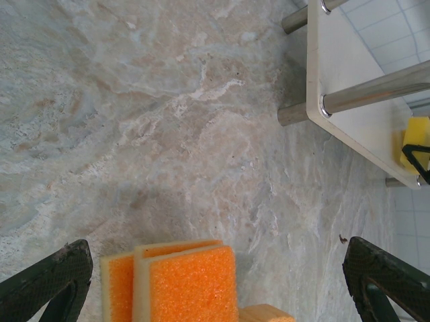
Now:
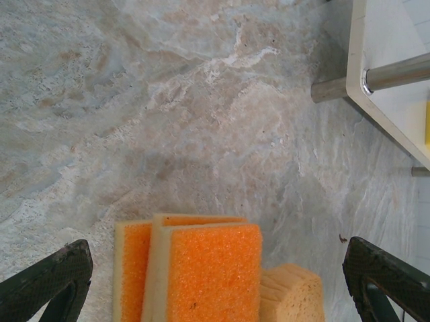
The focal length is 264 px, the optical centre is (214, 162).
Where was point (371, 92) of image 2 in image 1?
[330, 115]
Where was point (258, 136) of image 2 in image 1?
[228, 161]
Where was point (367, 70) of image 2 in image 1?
[323, 95]
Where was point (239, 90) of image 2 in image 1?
[207, 120]
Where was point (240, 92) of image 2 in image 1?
[208, 123]
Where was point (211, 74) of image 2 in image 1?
[179, 108]
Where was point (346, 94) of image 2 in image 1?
[308, 118]
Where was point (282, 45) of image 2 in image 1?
[246, 76]
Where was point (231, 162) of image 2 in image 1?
[203, 187]
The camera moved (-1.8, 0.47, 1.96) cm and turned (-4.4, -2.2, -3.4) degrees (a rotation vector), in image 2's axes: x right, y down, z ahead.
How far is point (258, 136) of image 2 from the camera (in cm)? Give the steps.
Match in image 1: (228, 161)
Lens distortion: small
With the camera's turn undone = (228, 161) rotated by (4.4, 2.2, 3.4) degrees = (239, 142)
Disparity in x = 239 - 258 = -19 px
Pixels from centre = 239 - 214 = 25 px
Depth = (focal length * move right - pixels from centre * move ahead) / disparity = (264 * (-1.8) - 25 * 1.96) / (-19) = (-475.2 - 49) / (-19) = -524.2 / (-19) = 27.6 cm
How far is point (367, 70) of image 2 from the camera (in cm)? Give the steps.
Match in image 1: (323, 95)
Lens distortion: small
With the camera's turn undone = (323, 95) rotated by (4.4, 2.2, 3.4) degrees = (342, 79)
Disparity in x = 342 - 367 = -25 px
Pixels from centre = 342 - 214 = 128 px
Depth = (focal length * move right - pixels from centre * move ahead) / disparity = (264 * (-1.8) - 128 * 1.96) / (-25) = (-475.2 - 250.88) / (-25) = -726.08 / (-25) = 29.0 cm
